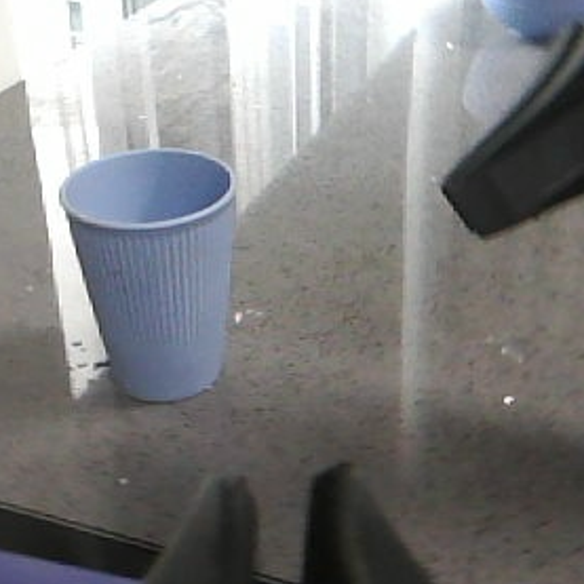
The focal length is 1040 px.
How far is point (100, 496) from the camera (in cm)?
46.2
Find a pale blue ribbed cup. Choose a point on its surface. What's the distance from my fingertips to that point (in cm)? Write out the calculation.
Where the fingertips would meet: at (279, 548), depth ≈ 11.6 cm
Pale blue ribbed cup: at (152, 306), depth ≈ 48.3 cm
Forward = object depth − fingertip depth = 48.3 − 11.6 = 36.7 cm
Right of the fingertips ≈ -6.0 cm
Down from the fingertips ≈ -0.8 cm
Distance = √(forward² + right² + down²) = √(36.7² + (-6.0)² + (-0.8)²) = 37.2 cm
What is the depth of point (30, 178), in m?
0.735
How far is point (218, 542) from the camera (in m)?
0.093
